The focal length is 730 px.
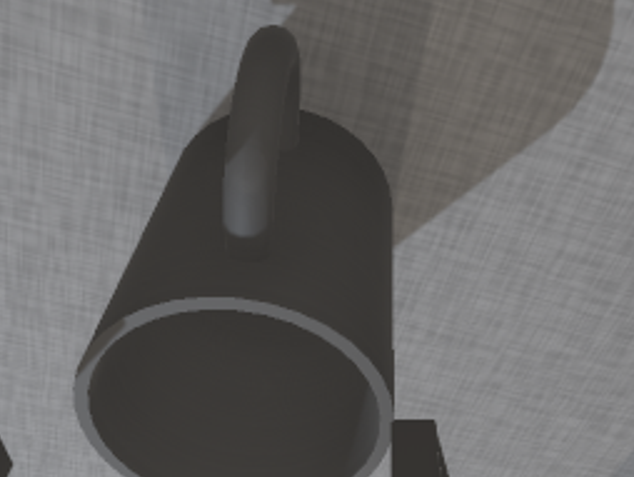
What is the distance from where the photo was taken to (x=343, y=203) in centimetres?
18.0

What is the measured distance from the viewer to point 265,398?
20.5cm

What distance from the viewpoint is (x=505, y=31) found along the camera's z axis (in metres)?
0.19

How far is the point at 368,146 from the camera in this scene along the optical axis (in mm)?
214

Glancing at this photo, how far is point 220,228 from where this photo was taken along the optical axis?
159 mm

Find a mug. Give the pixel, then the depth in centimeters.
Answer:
[238, 373], 21.1 centimeters
